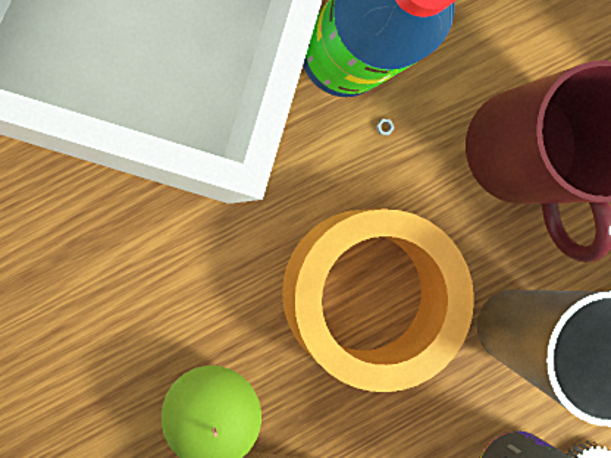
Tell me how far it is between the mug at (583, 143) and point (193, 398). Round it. That's roughly 12 in.
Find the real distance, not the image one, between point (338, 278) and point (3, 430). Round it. Around 9 in.
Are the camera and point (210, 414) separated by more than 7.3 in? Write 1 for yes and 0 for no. 1
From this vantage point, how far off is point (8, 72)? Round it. About 18 in from the camera.
